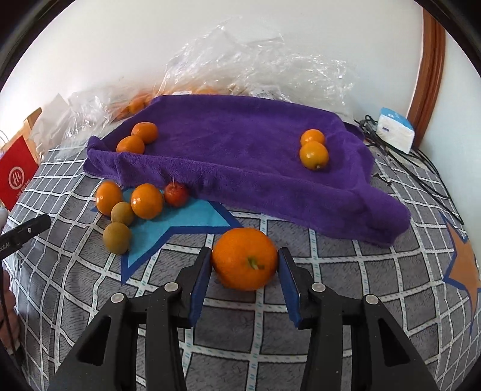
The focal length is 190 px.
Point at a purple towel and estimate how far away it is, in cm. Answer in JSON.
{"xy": [233, 148], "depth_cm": 22.3}
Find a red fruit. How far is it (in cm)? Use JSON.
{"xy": [176, 193], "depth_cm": 15.8}
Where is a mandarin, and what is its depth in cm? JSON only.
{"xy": [244, 255], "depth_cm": 9.6}
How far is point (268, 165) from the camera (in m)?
0.202
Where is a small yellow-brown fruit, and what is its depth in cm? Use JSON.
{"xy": [117, 235], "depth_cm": 12.2}
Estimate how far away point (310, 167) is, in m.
0.194
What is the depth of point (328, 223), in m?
0.142
